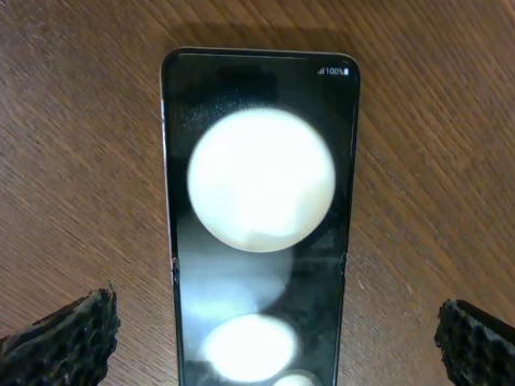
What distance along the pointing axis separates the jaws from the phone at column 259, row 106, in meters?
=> 0.060 meters
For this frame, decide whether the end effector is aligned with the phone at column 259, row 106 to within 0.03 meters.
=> no
